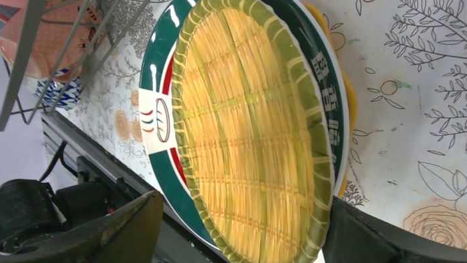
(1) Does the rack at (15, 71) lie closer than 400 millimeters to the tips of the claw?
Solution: yes
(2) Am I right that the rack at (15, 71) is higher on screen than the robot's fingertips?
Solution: yes
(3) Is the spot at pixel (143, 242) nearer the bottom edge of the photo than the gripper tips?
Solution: yes
